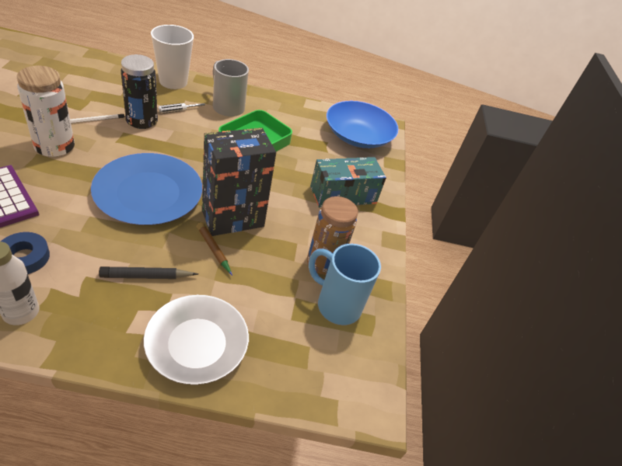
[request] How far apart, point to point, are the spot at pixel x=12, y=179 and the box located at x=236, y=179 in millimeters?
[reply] 394
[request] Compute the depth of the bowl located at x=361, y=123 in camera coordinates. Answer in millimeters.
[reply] 1182
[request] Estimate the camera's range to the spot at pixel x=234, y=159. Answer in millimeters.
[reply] 758
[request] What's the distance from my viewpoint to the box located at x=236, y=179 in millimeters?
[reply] 791
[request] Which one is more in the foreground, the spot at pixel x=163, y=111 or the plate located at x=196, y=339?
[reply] plate located at x=196, y=339
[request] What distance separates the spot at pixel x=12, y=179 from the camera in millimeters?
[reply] 850
